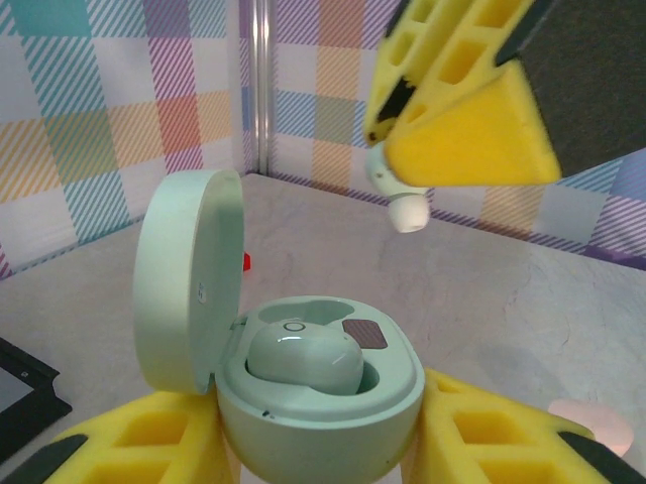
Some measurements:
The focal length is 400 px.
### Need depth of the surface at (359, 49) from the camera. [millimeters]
The surface at (359, 49) sits about 708 mm away.

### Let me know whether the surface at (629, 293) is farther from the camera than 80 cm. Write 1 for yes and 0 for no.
0

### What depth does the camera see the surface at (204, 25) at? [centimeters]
The depth is 66.5 cm.

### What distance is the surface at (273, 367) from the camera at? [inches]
I'd say 2.6 in.

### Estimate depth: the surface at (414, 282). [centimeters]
Around 50.0 cm.

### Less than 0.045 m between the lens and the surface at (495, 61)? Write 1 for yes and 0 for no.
0

